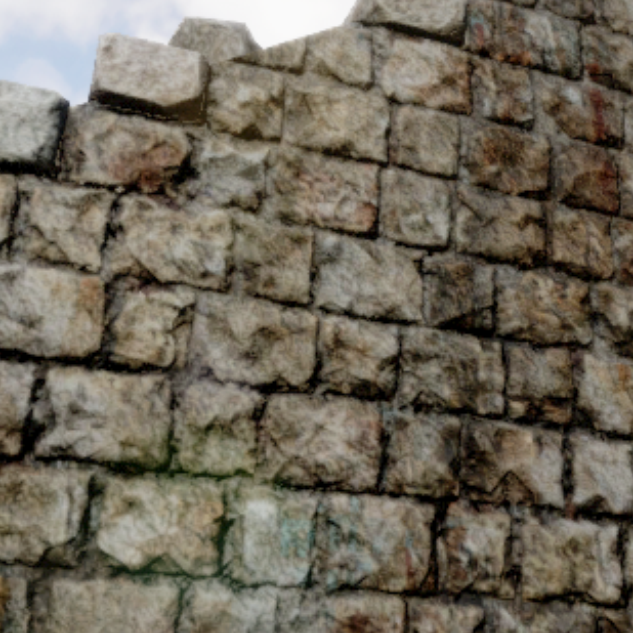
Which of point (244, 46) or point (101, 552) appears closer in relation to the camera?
point (101, 552)

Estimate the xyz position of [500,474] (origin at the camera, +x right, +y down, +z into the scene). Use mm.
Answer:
(990, 864, 3827)

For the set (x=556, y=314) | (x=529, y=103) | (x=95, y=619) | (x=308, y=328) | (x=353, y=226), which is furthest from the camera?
(x=529, y=103)

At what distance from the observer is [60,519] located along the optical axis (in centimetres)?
293

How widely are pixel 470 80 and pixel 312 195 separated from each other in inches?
56.7

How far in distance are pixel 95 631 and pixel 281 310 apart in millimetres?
1795

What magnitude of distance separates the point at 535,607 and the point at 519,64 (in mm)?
3344

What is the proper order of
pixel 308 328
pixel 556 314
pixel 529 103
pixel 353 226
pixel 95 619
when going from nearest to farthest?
pixel 95 619 < pixel 308 328 < pixel 353 226 < pixel 556 314 < pixel 529 103

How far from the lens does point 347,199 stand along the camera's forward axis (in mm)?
3861

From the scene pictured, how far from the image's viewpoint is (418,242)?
156 inches

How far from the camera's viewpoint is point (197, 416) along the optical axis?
327cm

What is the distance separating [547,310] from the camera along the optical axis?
13.8 ft

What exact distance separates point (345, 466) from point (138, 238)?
161 centimetres

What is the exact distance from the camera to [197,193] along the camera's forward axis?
139 inches

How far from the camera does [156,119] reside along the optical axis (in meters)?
3.54

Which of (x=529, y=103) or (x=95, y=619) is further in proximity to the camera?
(x=529, y=103)

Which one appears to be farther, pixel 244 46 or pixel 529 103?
pixel 529 103

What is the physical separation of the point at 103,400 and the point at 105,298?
0.52 metres

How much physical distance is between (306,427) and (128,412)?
930 mm

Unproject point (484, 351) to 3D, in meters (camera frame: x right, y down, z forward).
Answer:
(0.94, 0.19, 3.97)

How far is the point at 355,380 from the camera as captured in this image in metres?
3.63

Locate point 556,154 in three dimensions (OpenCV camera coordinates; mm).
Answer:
(1528, -1065, 4494)

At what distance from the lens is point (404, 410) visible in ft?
12.1
